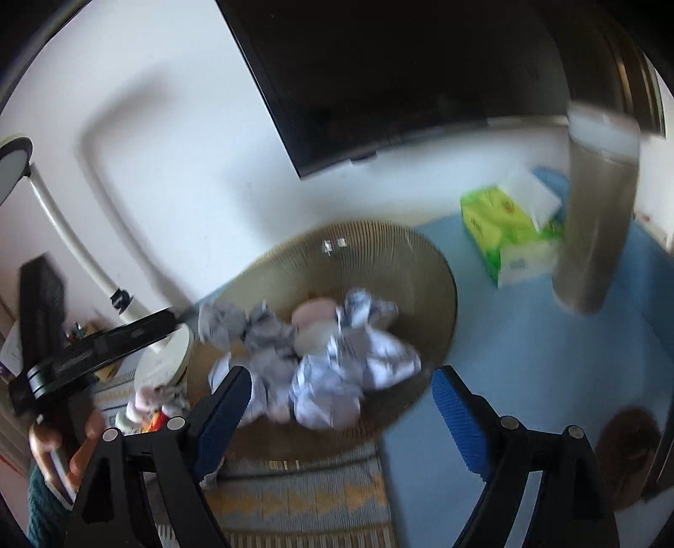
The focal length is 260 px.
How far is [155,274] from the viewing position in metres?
0.36

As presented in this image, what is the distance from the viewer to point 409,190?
330 mm

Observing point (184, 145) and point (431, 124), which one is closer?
point (431, 124)

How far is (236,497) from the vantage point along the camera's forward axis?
0.589 feet

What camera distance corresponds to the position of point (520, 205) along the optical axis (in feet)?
0.72

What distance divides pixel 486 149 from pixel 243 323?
39.6 centimetres

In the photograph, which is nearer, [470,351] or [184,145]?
[470,351]

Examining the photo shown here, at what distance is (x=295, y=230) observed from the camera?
1.156 ft

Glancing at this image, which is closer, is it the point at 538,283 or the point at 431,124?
the point at 431,124

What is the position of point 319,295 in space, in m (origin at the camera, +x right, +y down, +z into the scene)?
(-0.025, -0.004, 0.312)

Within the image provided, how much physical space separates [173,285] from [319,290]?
26.9 cm

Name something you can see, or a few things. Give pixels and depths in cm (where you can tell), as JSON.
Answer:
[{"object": "round woven basket", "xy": [379, 230], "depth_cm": 26.6}, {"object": "metal cylinder", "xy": [598, 219]}, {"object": "green tissue pack", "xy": [506, 228], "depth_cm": 22.2}, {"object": "dark screen", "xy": [400, 76]}]

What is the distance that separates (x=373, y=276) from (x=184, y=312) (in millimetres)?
355

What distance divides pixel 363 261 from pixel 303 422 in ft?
0.59

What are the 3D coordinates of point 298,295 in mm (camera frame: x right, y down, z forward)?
(-51, -3, 315)

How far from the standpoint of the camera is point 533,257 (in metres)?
0.21

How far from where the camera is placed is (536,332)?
19.1 cm

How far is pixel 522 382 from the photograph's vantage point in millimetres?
170
